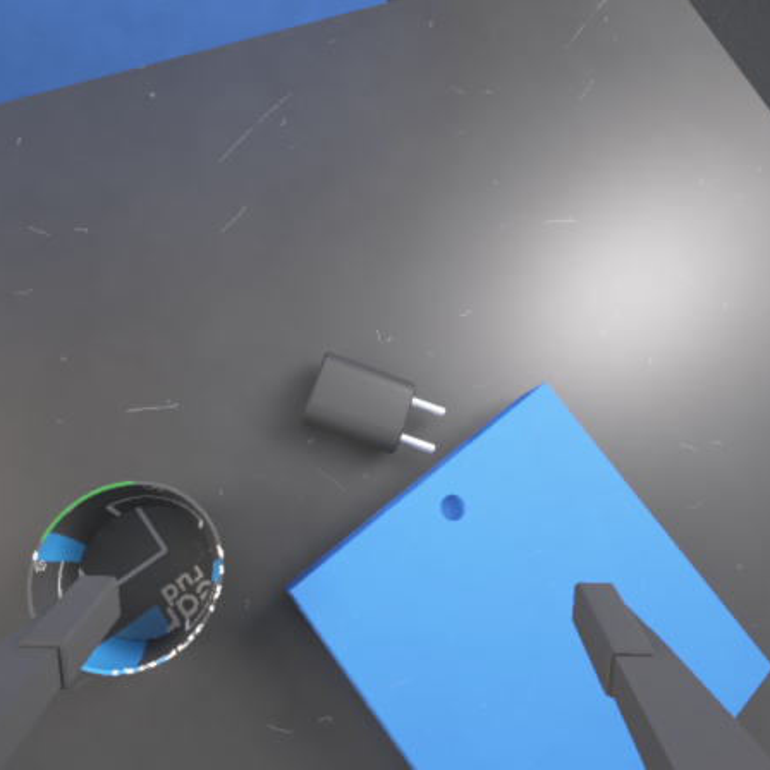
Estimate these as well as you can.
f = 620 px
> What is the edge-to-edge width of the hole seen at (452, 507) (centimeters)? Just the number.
1.1
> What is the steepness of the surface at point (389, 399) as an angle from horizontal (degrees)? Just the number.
0
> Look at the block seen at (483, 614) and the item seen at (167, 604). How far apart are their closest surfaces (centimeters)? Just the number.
2.7
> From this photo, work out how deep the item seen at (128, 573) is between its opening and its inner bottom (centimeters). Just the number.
4.6
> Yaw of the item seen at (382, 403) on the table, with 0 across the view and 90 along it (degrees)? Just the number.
17
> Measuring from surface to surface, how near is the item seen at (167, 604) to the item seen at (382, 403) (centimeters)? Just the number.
6.0
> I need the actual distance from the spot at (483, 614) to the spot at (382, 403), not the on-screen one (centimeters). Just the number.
10.0
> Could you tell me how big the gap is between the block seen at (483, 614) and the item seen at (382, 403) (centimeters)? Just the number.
0.6
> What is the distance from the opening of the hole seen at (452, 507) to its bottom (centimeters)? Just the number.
0.5
